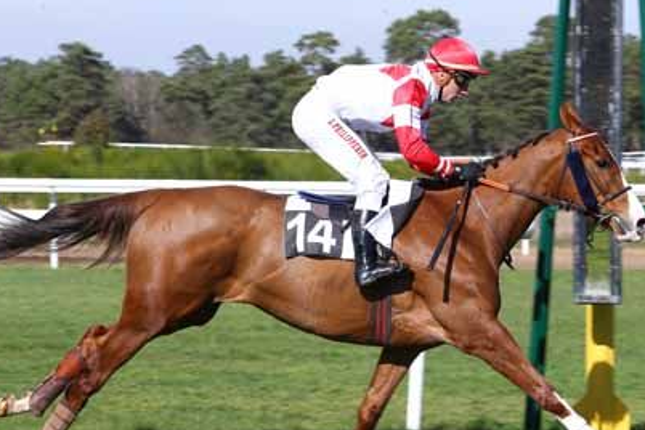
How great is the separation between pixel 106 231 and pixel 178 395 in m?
4.07

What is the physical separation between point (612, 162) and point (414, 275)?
1054 mm

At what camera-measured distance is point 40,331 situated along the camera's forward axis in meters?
22.9

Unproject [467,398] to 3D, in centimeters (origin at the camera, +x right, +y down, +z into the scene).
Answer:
(88, 111, 1772)

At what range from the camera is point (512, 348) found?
12857 millimetres

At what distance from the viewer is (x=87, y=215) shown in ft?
45.0

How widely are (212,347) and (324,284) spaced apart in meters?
8.74

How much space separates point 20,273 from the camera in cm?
3232

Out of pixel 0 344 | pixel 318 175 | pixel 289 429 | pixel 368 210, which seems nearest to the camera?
pixel 368 210

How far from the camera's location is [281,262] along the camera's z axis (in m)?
13.1

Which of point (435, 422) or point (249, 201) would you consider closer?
point (249, 201)

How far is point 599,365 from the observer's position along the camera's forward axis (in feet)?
47.4

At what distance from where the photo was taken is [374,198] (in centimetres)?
1292

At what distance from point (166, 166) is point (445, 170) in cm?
3645

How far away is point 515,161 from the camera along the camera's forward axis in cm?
1351

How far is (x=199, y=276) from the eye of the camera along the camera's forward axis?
13.1 meters

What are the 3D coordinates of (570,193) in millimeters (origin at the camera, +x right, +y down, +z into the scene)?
(1128, -99, 13343)

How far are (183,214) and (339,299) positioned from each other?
2.62 ft

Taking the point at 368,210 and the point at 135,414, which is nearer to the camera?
the point at 368,210

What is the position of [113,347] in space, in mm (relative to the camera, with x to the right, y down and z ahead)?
(-936, 592, 13141)

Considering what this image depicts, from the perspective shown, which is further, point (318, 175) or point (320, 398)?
point (318, 175)

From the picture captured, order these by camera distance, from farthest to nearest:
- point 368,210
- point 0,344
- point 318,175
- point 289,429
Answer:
point 318,175, point 0,344, point 289,429, point 368,210

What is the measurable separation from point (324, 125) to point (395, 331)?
99cm
